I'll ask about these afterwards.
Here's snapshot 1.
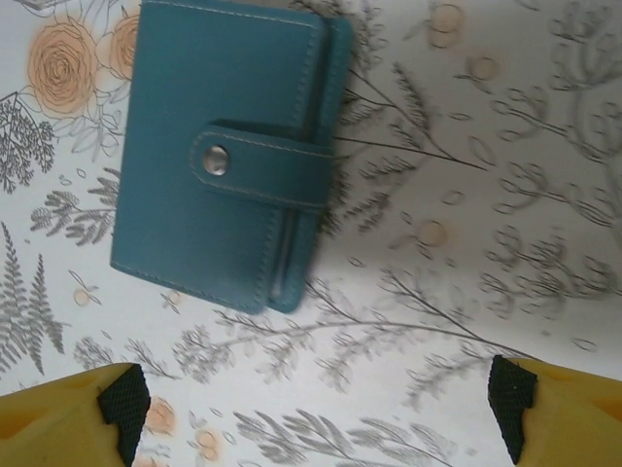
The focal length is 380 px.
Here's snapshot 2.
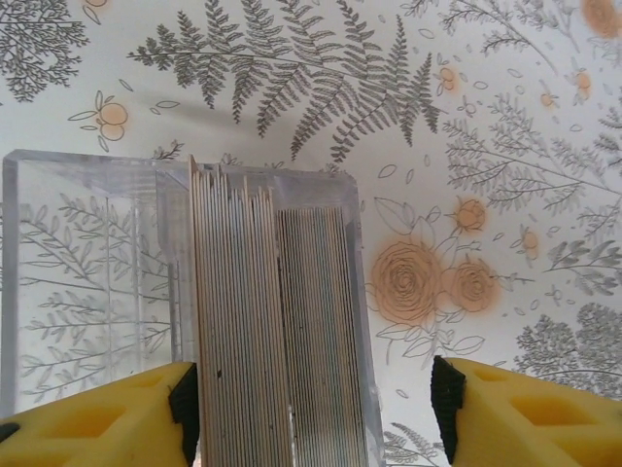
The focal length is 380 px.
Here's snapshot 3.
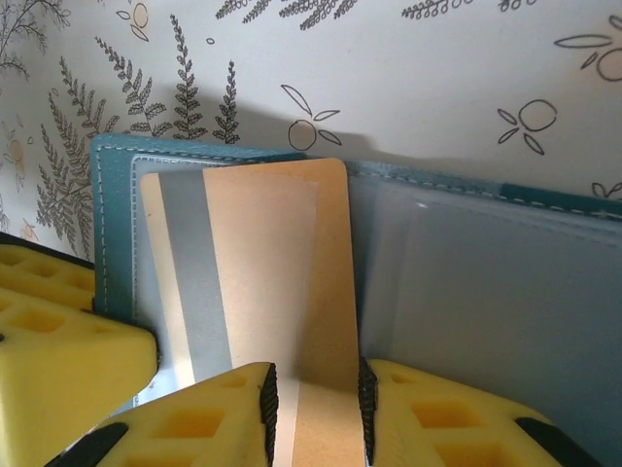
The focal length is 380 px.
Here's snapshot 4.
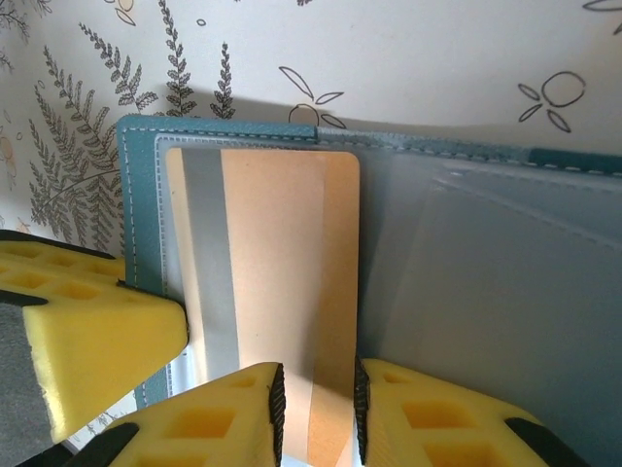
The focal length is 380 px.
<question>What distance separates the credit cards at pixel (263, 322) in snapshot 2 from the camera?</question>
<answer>Roughly 4.0 inches.</answer>
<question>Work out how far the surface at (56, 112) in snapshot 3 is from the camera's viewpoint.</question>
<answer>Around 6.4 inches.</answer>
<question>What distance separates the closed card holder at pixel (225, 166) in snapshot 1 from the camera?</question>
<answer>Somewhere near 5.0 inches.</answer>
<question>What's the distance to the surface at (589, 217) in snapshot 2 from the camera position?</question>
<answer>About 9.6 inches.</answer>
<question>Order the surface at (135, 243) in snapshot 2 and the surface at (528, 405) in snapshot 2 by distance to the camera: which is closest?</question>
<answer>the surface at (528, 405) in snapshot 2</answer>
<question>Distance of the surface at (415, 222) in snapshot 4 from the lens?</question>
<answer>The camera is 3.0 inches from the surface at (415, 222) in snapshot 4.</answer>
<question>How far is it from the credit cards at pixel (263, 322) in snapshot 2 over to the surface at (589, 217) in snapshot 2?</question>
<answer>Best guess: 9.5 inches.</answer>
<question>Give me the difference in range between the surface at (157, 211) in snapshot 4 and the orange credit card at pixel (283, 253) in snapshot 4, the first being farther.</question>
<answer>Just about 0.8 inches.</answer>
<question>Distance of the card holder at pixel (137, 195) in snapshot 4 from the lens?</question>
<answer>4.3 inches, roughly.</answer>
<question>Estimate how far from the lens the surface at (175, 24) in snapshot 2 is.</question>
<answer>6.7 inches, roughly.</answer>
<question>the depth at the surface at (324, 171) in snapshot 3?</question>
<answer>Roughly 3.3 inches from the viewpoint.</answer>
